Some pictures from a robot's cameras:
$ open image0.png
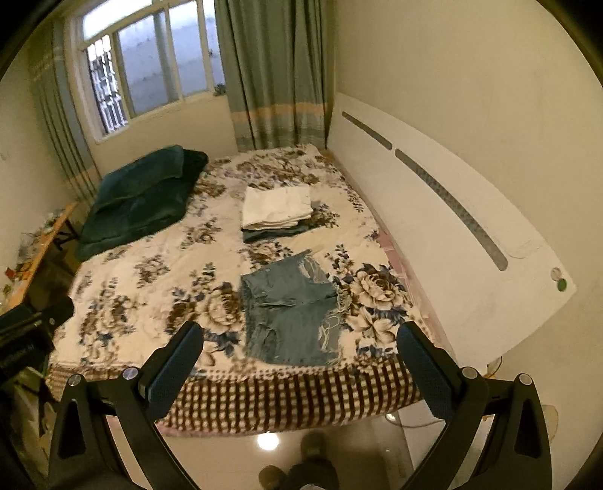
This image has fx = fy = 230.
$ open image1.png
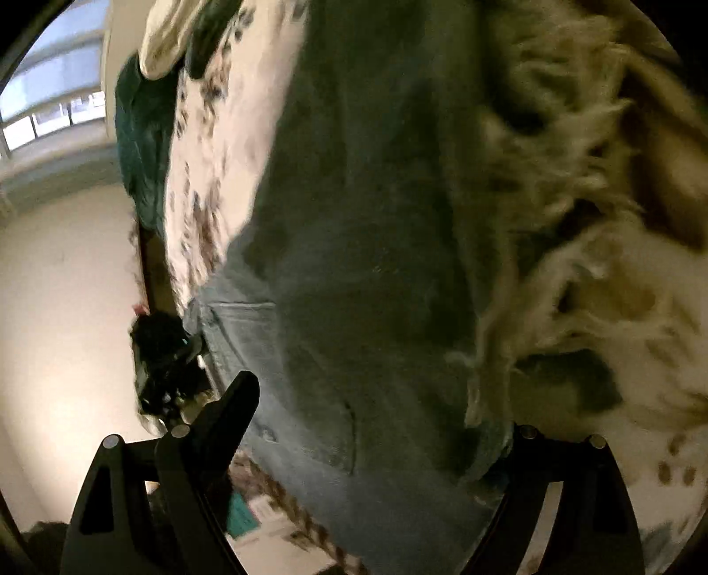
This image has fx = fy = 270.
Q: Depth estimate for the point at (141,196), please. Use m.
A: ~0.89 m
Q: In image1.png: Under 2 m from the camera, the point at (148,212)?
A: yes
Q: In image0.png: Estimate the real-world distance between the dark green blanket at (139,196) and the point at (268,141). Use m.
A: ~1.17 m
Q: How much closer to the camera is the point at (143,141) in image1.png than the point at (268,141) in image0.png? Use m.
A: 1.21 m
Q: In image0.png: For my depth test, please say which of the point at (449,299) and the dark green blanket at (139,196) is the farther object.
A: the dark green blanket at (139,196)
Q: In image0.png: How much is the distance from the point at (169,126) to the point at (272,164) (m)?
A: ~1.11 m
